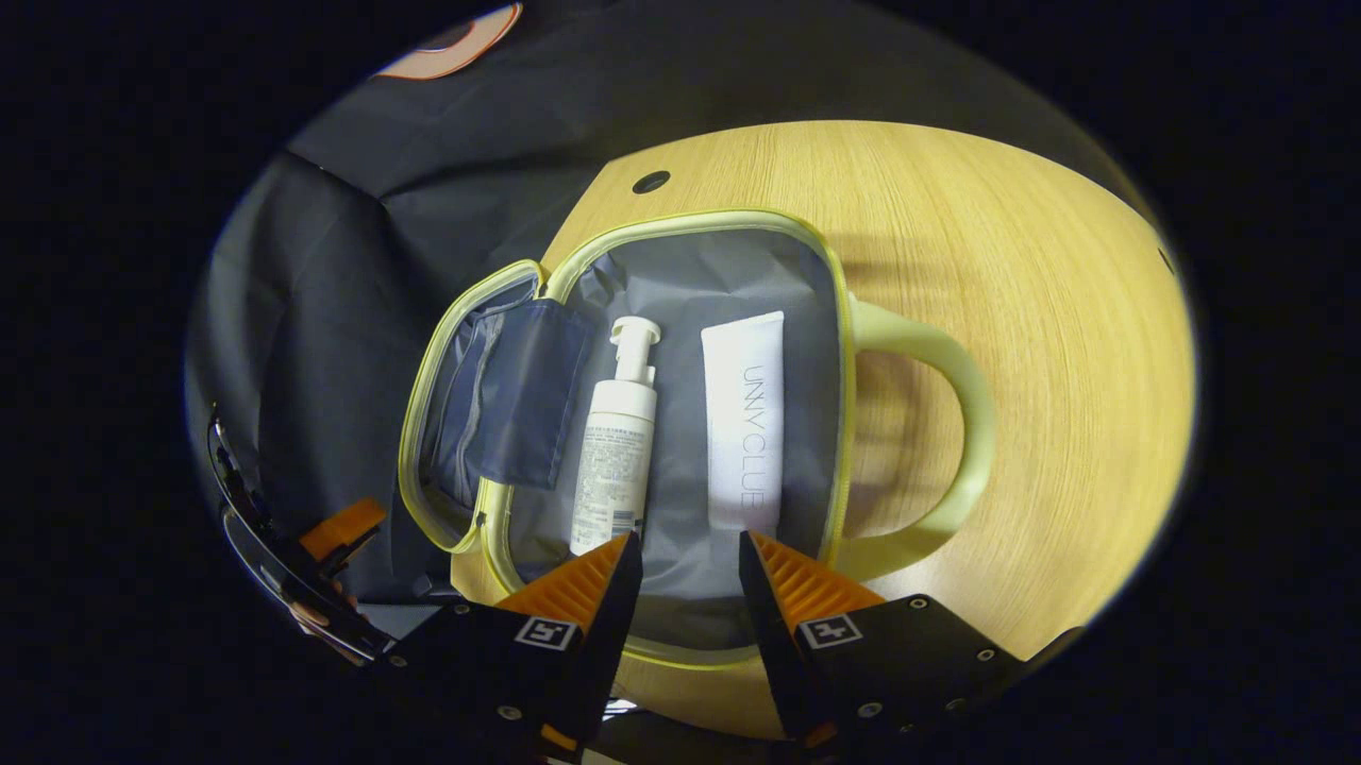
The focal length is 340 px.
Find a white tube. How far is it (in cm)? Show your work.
Position in the image: (744, 343)
Edges: (708, 437), (782, 437)
Apparent size = 782 - 708 = 74 px
Real size ≈ 4.5 cm
Distance from the camera = focal length * real size / apparent size = 340 * 4.5 / 74 = 20.7 cm
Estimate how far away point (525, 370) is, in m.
0.219
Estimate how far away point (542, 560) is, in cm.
20.7
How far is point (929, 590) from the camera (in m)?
0.128
